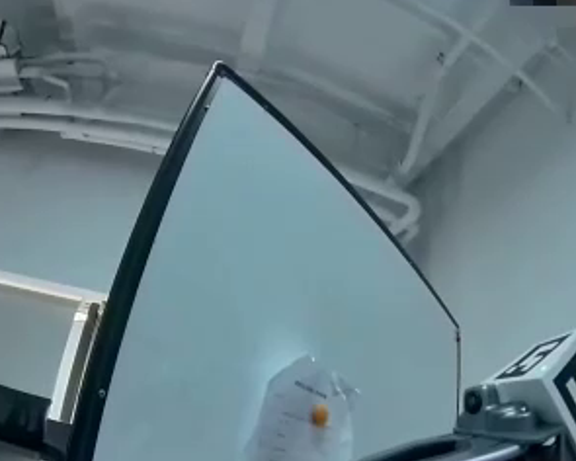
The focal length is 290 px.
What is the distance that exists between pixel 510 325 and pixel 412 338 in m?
1.307

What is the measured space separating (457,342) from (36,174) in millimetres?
2698

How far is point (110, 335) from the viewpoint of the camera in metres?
0.201

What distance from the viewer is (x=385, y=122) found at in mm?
2560

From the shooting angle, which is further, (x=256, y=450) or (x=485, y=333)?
(x=485, y=333)

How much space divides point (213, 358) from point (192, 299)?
2.46 inches

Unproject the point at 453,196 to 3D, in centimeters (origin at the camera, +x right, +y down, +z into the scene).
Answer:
(132.2, -32.7, 232.9)

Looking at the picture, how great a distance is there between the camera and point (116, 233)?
1.764 meters

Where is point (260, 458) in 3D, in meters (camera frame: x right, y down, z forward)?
(-0.025, 0.243, 0.253)

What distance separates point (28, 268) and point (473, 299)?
9.431 ft

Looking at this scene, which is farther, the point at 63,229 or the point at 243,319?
the point at 63,229

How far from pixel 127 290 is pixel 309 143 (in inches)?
16.23

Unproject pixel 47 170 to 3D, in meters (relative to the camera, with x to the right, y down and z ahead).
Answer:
(-1.675, -0.543, 1.801)

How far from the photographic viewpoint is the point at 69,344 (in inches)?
55.67

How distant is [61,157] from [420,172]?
9.882ft

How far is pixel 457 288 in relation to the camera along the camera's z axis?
194.0cm

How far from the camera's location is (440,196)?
97.40 inches

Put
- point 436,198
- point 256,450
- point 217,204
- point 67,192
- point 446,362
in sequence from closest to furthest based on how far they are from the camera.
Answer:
point 256,450 < point 217,204 < point 446,362 < point 67,192 < point 436,198

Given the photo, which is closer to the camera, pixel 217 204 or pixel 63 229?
pixel 217 204

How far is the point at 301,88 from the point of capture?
2.438m

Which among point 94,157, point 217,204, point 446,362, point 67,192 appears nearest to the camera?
point 217,204

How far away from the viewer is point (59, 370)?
51.87 inches

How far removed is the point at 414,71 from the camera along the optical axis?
219.8 cm
